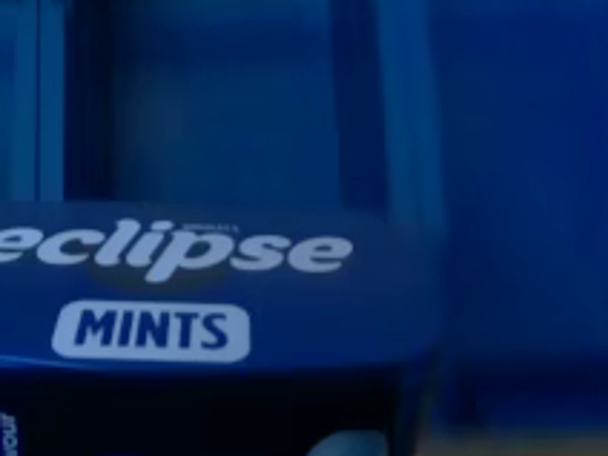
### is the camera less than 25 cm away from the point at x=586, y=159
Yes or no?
No

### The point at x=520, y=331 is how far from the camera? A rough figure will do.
32 cm

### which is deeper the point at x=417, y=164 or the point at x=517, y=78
The point at x=517, y=78

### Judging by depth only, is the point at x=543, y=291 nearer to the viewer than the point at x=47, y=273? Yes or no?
No

